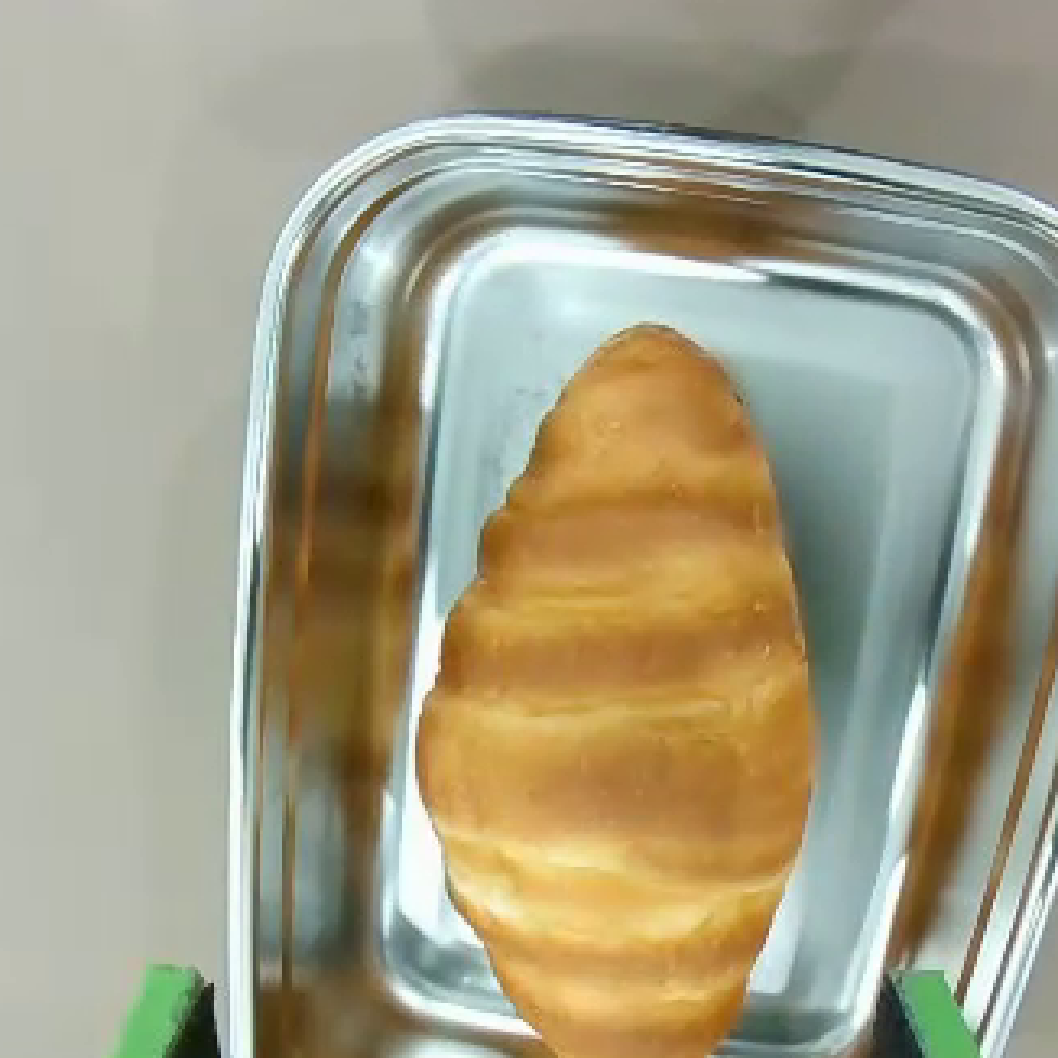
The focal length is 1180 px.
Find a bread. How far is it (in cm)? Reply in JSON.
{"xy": [618, 709], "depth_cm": 18.3}
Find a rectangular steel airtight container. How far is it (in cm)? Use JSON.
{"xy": [309, 783], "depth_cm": 20.0}
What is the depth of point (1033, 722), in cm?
17.3
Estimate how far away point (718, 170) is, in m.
0.145
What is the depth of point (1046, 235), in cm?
13.9
